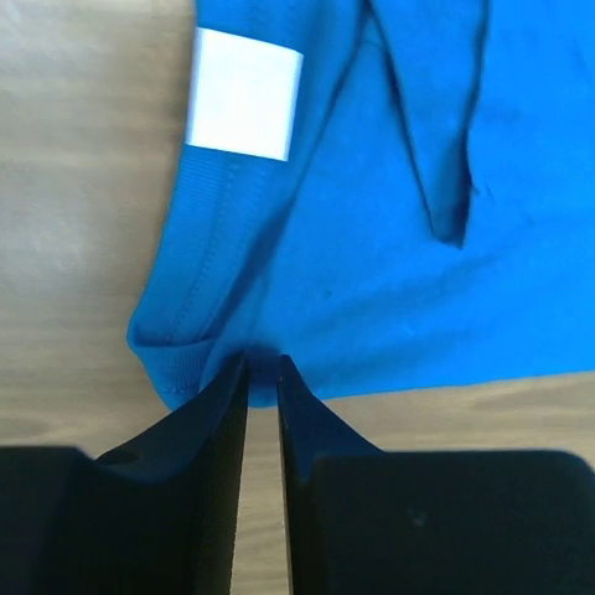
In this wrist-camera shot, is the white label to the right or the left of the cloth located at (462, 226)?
left
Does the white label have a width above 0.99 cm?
Yes
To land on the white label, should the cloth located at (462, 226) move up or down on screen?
up
